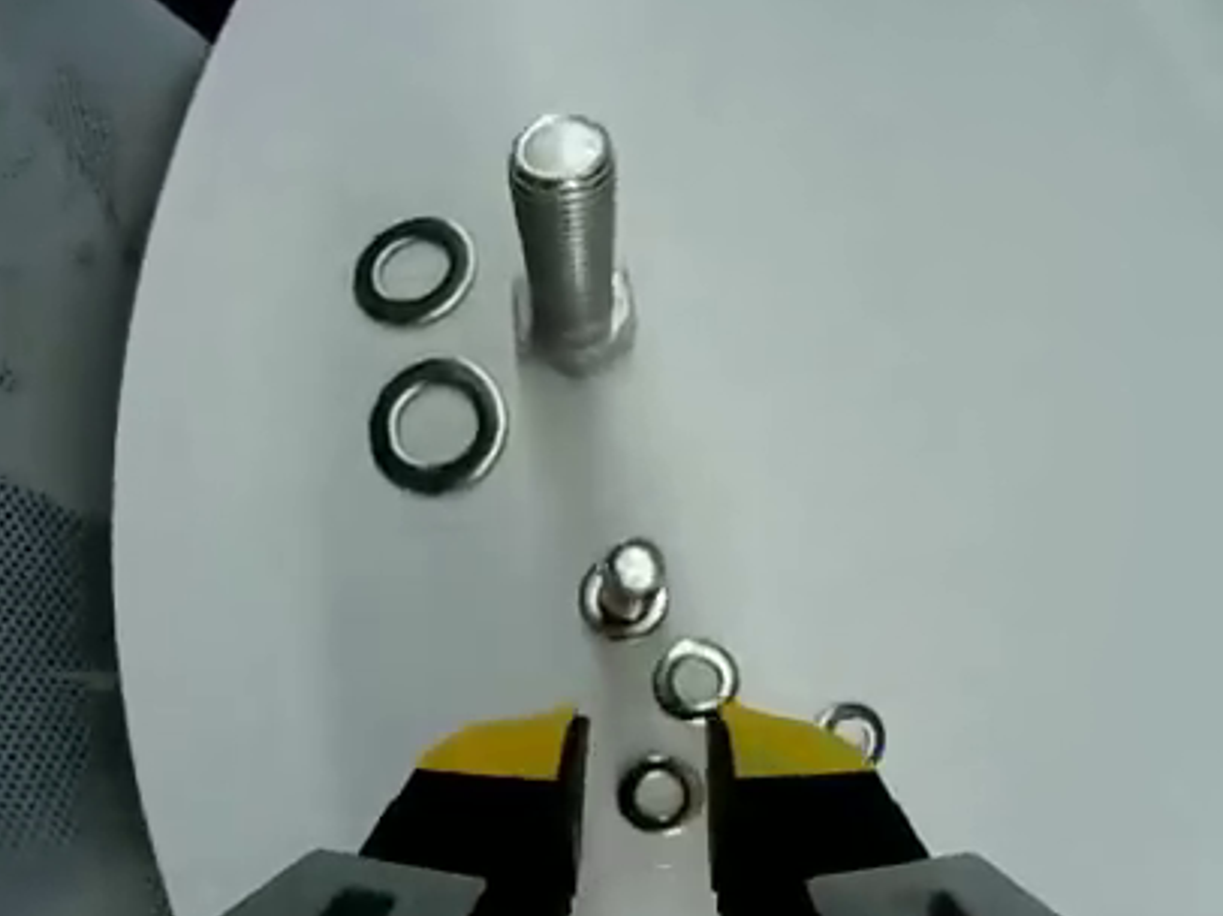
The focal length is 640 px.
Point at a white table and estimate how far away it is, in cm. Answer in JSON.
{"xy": [1025, 251], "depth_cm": 18.3}
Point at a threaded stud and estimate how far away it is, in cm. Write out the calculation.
Pixel: (567, 260)
Opposite edges: (522, 249), (614, 240)
Size in the image = √((614 − 522)² + (249 − 240)²) = 92 px
Actual size ≈ 1.9 cm
Distance from the camera = focal length × actual size / size in the image = 640 × 1.9 / 92 = 13.2 cm
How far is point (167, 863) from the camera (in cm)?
11.9
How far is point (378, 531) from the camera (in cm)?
15.2
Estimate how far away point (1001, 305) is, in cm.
17.5
